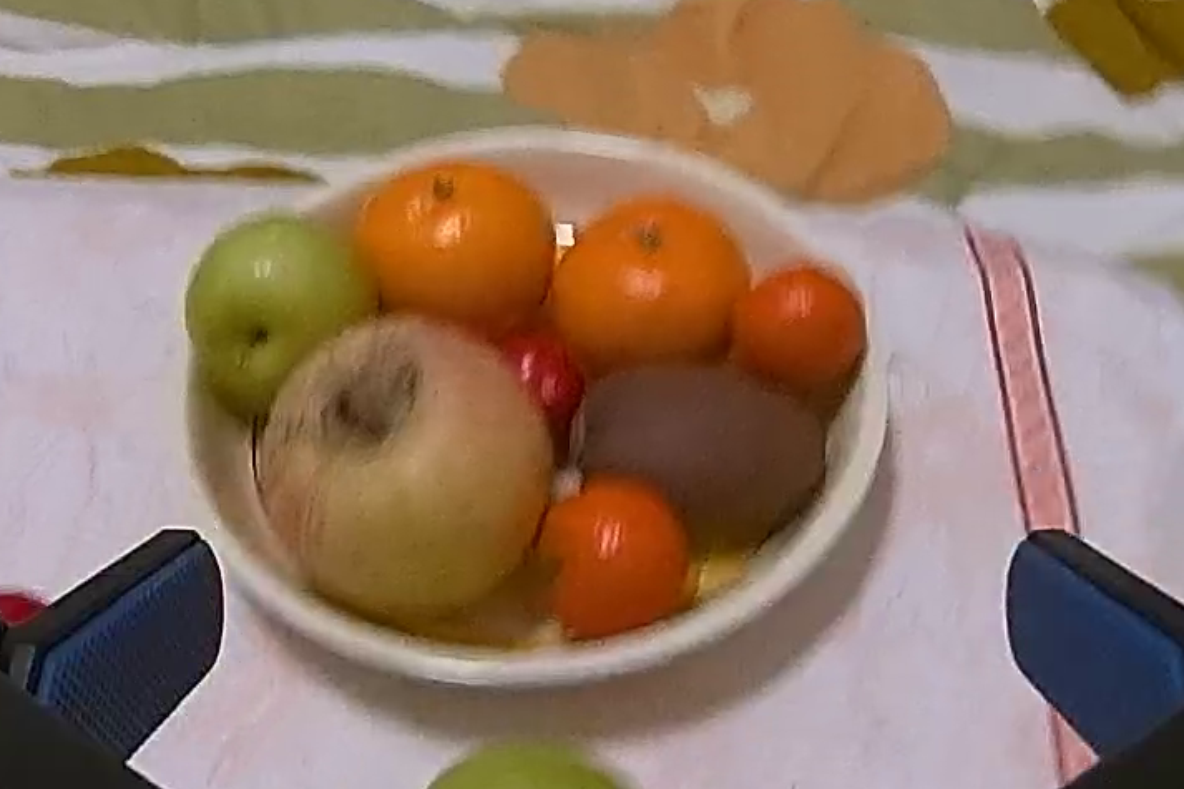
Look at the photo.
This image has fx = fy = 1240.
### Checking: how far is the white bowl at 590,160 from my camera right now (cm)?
40.8

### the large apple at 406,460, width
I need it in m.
0.067

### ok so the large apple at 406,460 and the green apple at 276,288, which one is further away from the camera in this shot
green apple

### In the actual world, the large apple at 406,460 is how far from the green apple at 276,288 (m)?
0.072

